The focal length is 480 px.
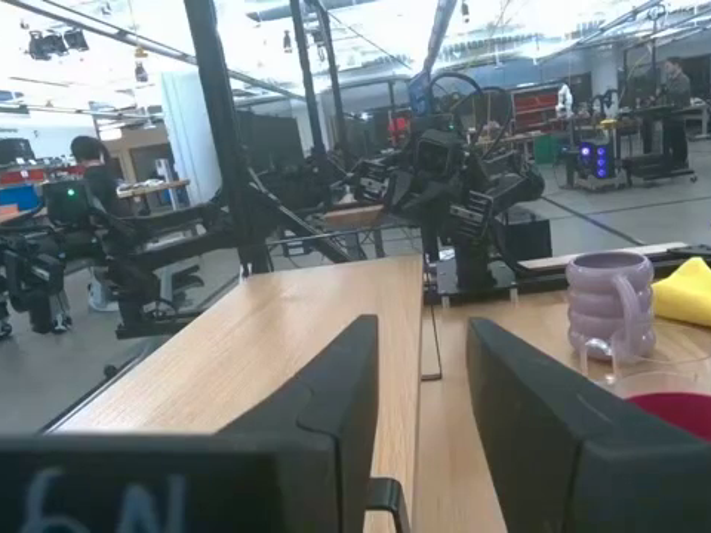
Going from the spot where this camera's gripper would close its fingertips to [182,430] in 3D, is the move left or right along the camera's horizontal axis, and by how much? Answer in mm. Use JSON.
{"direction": "left", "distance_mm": 105}

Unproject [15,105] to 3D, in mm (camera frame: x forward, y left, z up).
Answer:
(4298, 2959, 1400)

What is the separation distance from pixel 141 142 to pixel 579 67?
4.12m

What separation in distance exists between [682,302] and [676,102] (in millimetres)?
5214

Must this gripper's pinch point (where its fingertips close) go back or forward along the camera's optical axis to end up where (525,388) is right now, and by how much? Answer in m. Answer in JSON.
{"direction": "back", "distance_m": 0.035}

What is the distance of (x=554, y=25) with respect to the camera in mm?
4623

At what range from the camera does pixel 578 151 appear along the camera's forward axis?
488.2 cm

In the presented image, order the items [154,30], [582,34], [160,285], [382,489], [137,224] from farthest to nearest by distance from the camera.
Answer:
[582,34] → [154,30] → [160,285] → [137,224] → [382,489]

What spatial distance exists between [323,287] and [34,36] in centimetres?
503.2

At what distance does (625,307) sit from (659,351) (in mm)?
91

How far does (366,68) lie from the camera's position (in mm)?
4439

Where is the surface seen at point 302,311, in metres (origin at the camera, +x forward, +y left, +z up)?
(0.414, 0.044, -0.038)

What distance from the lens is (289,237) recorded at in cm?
79.4

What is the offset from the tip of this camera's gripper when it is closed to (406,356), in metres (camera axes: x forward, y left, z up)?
(0.180, -0.016, -0.035)

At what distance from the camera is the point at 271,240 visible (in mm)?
796

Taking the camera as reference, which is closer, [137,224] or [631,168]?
[137,224]

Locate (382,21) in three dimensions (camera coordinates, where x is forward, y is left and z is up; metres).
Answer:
(4.421, -0.253, 2.247)

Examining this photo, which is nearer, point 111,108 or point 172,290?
point 172,290

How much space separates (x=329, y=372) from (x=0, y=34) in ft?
17.82

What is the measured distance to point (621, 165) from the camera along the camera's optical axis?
15.922 ft

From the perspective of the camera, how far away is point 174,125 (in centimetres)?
361.5

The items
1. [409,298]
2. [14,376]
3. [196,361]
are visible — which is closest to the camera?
[196,361]

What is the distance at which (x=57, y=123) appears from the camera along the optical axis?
4386 mm

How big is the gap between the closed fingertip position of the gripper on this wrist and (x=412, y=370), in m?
0.16

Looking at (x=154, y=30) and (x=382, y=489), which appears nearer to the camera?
(x=382, y=489)

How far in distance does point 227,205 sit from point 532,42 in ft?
15.92

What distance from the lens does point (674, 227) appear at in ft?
12.07
